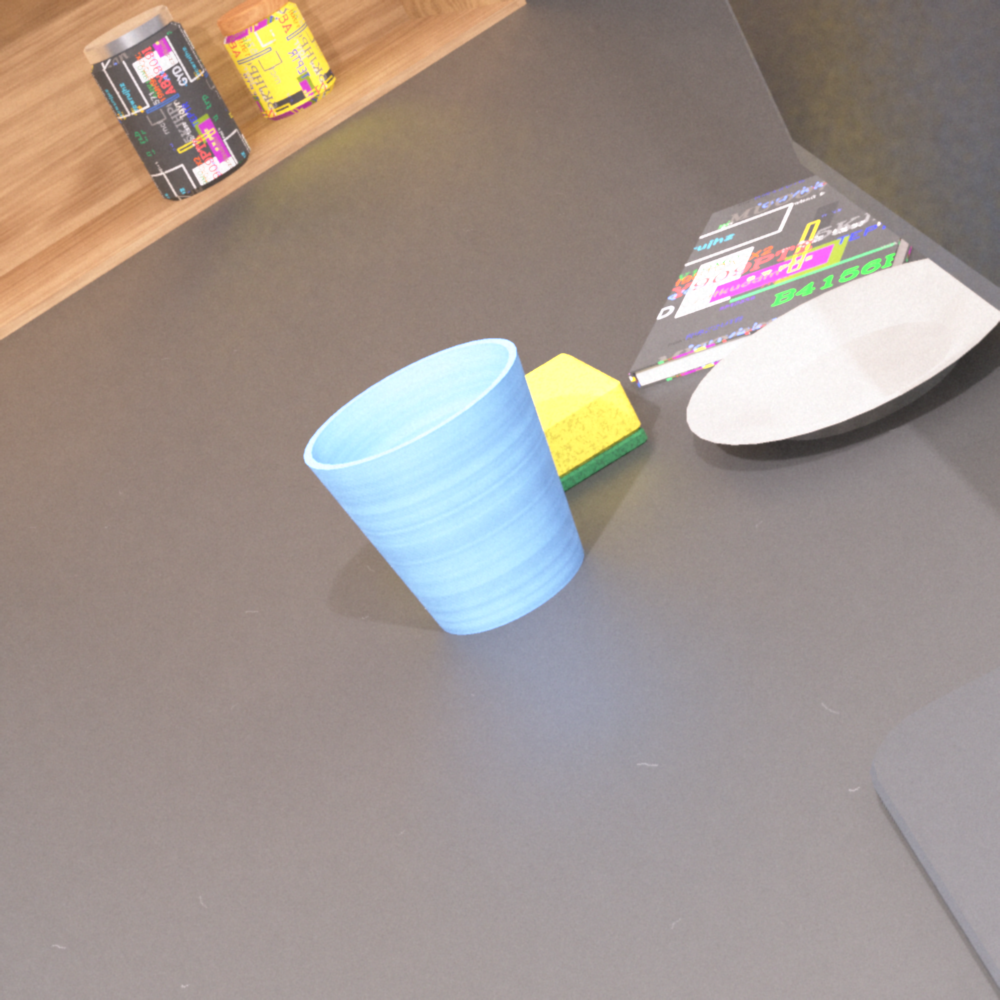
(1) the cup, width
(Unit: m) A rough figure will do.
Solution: 0.08
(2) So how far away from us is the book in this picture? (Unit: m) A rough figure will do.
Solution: 1.04
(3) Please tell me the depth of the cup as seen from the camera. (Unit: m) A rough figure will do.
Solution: 0.83
